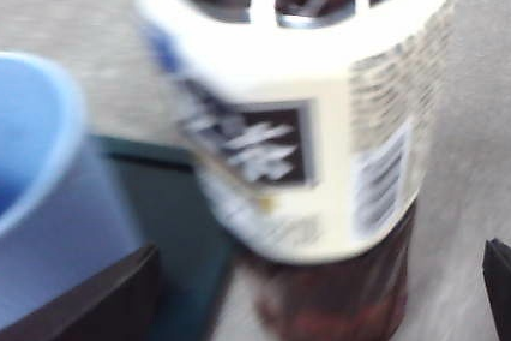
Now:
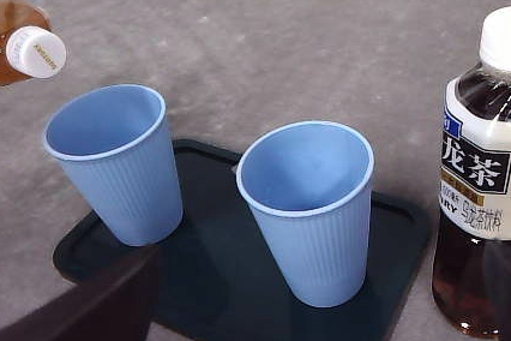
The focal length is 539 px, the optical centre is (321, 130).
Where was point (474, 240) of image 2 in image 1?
[278, 266]
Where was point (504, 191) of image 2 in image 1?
[310, 184]
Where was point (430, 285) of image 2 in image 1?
[251, 290]
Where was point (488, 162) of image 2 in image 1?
[259, 130]
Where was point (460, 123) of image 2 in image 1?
[175, 39]
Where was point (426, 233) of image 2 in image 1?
hidden
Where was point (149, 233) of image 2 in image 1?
out of view
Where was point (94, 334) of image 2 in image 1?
on the gripper
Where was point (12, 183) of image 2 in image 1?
out of view
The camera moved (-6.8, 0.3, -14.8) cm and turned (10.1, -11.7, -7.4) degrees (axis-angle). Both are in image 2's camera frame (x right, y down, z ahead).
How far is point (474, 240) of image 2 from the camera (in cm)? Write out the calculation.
In image 1: (278, 266)
Lens distortion: small
Corrected for the turn = (278, 266) rotated by (-10.1, 11.7, 7.4) degrees = (364, 373)
Shift in y = 373 - 240 = 133 px
Pixels from centre = 373 - 130 = 243 px
Depth = (focal length × move down - pixels from centre × move ahead) / shift = (539 × 0.3 - 243 × (-14.8)) / 133 = (161.7 - (-3596.4)) / 133 = 3758.1 / 133 = 28.3 cm
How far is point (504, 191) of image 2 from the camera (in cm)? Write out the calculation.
In image 1: (310, 184)
Lens distortion: small
Corrected for the turn = (310, 184) rotated by (-10.1, 11.7, 7.4) degrees = (409, 290)
Shift in y = 290 - 191 = 99 px
Pixels from centre = 290 - 130 = 160 px
Depth = (focal length × move down - pixels from centre × move ahead) / shift = (539 × 0.3 - 160 × (-14.8)) / 99 = (161.7 - (-2368)) / 99 = 2529.7 / 99 = 25.6 cm
